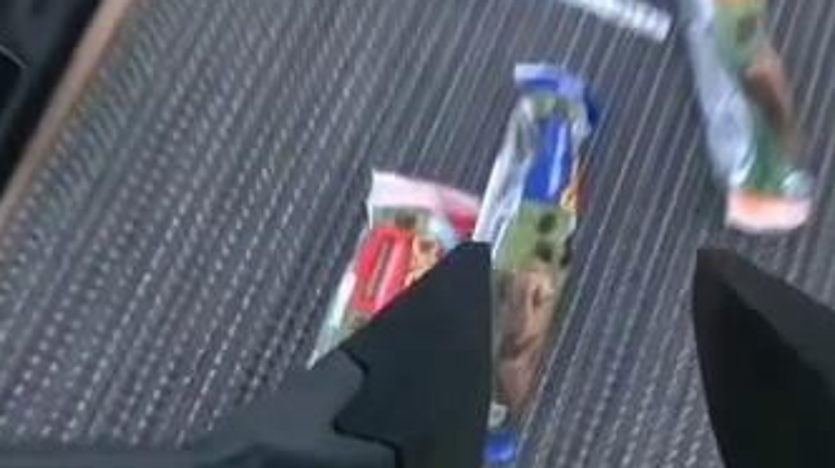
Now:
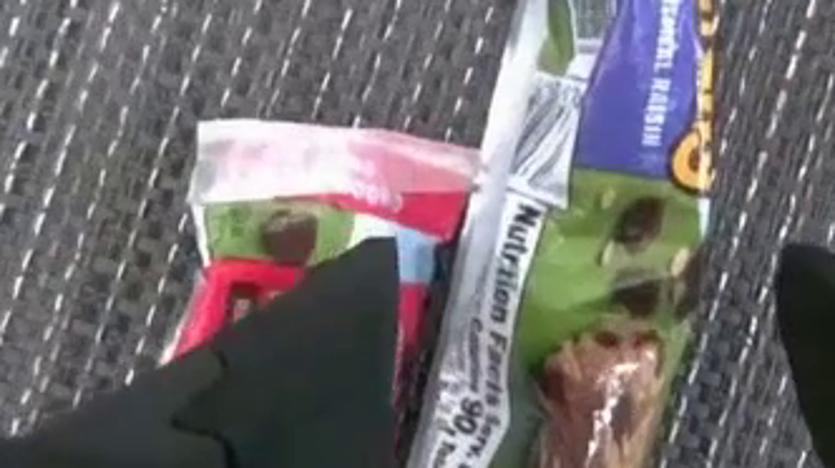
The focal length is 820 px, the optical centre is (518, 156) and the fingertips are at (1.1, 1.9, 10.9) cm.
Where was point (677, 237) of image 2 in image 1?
[562, 230]
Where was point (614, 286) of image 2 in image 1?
[536, 248]
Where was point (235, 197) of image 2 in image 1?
[385, 204]
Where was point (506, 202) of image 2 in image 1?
[495, 214]
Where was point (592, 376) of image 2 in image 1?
[523, 283]
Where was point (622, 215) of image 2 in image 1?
[540, 220]
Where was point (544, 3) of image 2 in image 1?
[514, 136]
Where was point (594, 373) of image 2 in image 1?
[524, 282]
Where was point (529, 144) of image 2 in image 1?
[504, 191]
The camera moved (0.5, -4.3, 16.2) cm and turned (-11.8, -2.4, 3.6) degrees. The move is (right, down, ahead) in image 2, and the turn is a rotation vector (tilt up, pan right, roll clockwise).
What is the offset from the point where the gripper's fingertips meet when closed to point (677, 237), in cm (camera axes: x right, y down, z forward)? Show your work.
In image 1: (562, 230)
Lens distortion: small
With the camera's turn undone = (562, 230) rotated by (11.8, 2.4, -3.6) degrees = (596, 57)
Parallax in y = 57 - 237 = -180 px
Pixels from centre = 57 - 156 = -99 px
Depth = (focal length * move down - pixels from centre * move ahead) / parallax = (820 * (-4.3) - (-99) * 16.2) / (-180) = (-3526 - (-1603.8)) / (-180) = -1922.2 / (-180) = 10.7 cm
Right of the camera = (x - centre x) * depth / focal length = (677 - 518) * 10.7 / 820 = 2.1 cm
Down from the camera = (y - centre y) * depth / focal length = (237 - 156) * 10.7 / 820 = 1.1 cm
Offset = (right, down, depth) - fingertips = (2.1, 1.1, 10.7) - (1.1, 1.9, 10.9) = (1.0, -0.8, -0.2) cm
Between the fingers? yes
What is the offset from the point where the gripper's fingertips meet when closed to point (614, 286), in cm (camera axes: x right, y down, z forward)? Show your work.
In image 1: (536, 248)
Lens distortion: small
With the camera's turn undone = (536, 248) rotated by (11.8, 2.4, -3.6) degrees = (571, 76)
Parallax in y = 76 - 286 = -210 px
Pixels from centre = 76 - 156 = -80 px
Depth = (focal length * move down - pixels from centre * move ahead) / parallax = (820 * (-4.3) - (-80) * 16.2) / (-210) = (-3526 - (-1296)) / (-210) = -2230 / (-210) = 10.6 cm
Right of the camera = (x - centre x) * depth / focal length = (614 - 518) * 10.6 / 820 = 1.2 cm
Down from the camera = (y - centre y) * depth / focal length = (286 - 156) * 10.6 / 820 = 1.7 cm
Offset = (right, down, depth) - fingertips = (1.2, 1.7, 10.6) - (1.1, 1.9, 10.9) = (0.1, -0.2, -0.3) cm
Between the fingers? yes
